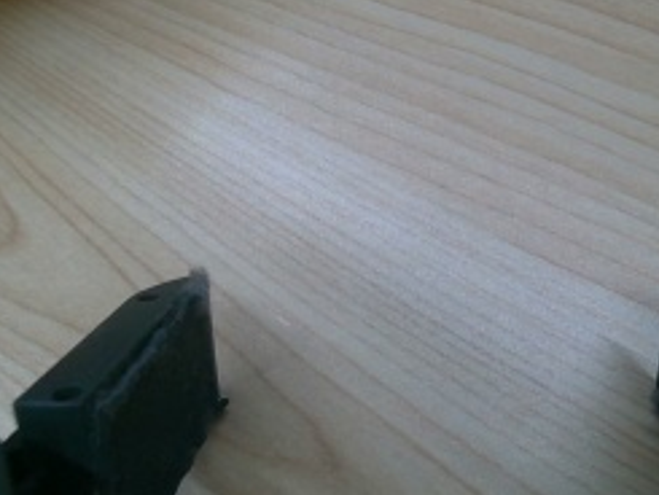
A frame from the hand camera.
> How far does the spot at pixel (375, 178) lie from the point of view of this shot, in mm? Tell me briefly.
The spot at pixel (375, 178) sits 131 millimetres from the camera.
> How far does the spot at pixel (533, 267) lie from the point of view of this shot, in mm? Tell me briefly.
The spot at pixel (533, 267) sits 117 millimetres from the camera.
> How far does the spot at pixel (377, 377) lie from the point of view of this shot, in mm? Tell me briefly.
The spot at pixel (377, 377) sits 109 millimetres from the camera.
> How far does the spot at pixel (493, 404) lie from the point of view of this shot, in mm? Tell me briefly.
The spot at pixel (493, 404) sits 105 millimetres from the camera.
> How far does the spot at pixel (57, 356) lie from the point of view of this shot, in mm? Tell me briefly.
The spot at pixel (57, 356) sits 117 millimetres from the camera.
> How far does the spot at pixel (418, 345) lie from the point of view of this shot, in mm? Tell me briefly.
The spot at pixel (418, 345) sits 112 millimetres from the camera.
